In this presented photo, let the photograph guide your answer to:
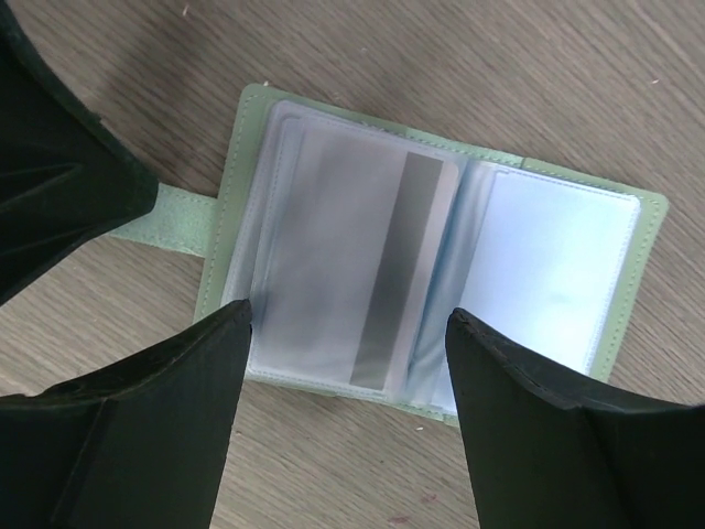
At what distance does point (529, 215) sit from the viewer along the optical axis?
162mm

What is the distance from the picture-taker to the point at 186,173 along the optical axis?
0.151 metres

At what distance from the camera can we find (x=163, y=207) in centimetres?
15.1

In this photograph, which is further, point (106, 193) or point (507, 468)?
point (106, 193)

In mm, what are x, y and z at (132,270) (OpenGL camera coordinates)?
(-80, -2, -155)

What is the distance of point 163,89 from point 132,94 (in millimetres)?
10

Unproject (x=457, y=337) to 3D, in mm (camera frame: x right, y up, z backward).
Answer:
(32, -23, -132)

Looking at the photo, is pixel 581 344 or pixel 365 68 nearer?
pixel 365 68

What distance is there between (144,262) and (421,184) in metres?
0.103

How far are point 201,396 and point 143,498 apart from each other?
0.028 m

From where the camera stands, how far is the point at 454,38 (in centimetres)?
15.1

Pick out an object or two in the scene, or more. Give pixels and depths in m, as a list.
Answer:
- pale blue card (557, 276): 0.167 m
- pale green card holder (643, 220): 0.169 m

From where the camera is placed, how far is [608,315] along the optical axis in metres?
0.175

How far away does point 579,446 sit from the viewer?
62mm

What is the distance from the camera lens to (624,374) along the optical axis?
18.0 cm

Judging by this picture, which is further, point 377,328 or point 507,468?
point 377,328

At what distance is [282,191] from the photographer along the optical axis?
14.9 centimetres

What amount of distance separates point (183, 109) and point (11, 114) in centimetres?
6.7
